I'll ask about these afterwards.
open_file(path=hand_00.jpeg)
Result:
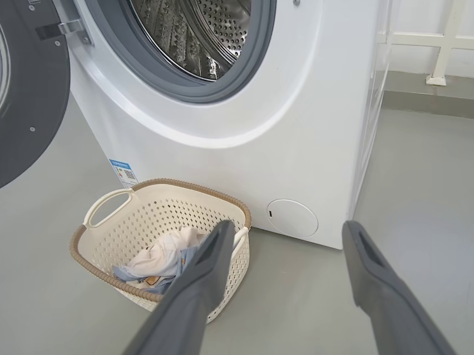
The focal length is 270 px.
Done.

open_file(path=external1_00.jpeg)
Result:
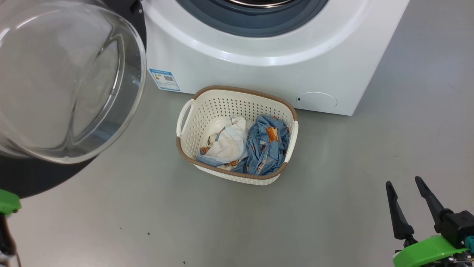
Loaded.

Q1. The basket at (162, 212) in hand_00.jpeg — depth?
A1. Roughly 625mm from the viewpoint.

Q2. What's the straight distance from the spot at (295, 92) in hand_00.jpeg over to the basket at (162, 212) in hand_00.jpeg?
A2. I get 396mm.

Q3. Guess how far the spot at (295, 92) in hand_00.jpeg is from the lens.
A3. Somewhere near 368mm.

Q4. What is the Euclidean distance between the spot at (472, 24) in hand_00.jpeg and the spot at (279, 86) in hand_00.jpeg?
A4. Best guess: 942mm.

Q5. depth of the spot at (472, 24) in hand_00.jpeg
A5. Its depth is about 826mm.

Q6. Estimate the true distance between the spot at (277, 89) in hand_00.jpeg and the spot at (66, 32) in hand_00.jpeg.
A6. 358mm or so.

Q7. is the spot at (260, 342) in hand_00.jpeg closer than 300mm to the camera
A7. no

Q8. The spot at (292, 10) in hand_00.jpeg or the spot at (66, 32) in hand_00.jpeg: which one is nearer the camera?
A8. The spot at (292, 10) in hand_00.jpeg is closer to the camera.

